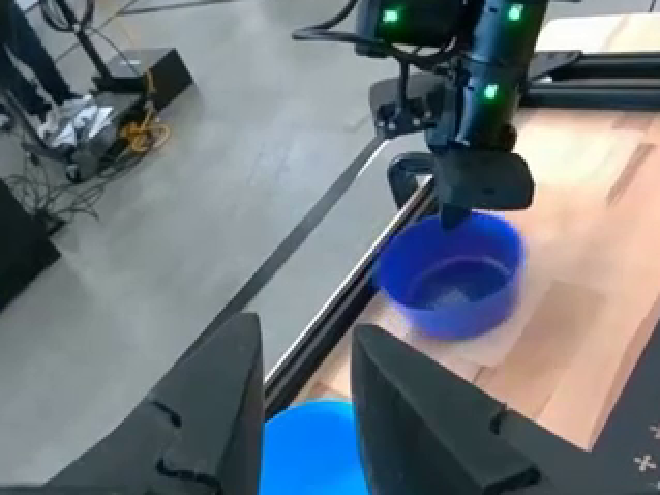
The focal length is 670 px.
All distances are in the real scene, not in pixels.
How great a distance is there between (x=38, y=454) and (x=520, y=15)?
74.36 inches

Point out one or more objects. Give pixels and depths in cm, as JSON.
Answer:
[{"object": "purple bowl", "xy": [452, 276], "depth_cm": 61.1}]

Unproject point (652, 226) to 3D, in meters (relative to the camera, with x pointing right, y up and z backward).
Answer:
(0.256, 0.017, -0.572)

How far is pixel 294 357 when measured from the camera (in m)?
0.59

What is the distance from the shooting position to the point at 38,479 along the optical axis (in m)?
1.81

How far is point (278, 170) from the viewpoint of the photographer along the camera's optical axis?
256.6 centimetres

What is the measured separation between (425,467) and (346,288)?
549mm

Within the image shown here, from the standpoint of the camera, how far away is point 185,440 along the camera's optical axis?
2.60 inches

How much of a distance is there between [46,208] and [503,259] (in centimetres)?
286.8

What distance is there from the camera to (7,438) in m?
1.99

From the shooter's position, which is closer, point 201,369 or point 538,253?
point 201,369

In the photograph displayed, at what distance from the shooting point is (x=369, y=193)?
2230mm

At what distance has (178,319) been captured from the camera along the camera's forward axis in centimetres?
211.7

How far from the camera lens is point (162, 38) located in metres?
4.18

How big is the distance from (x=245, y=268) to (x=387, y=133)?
5.576 feet

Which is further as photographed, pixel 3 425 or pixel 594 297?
pixel 3 425

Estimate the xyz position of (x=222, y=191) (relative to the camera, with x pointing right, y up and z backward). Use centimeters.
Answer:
(-43.0, 21.9, -260.4)

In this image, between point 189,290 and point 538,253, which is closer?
point 538,253
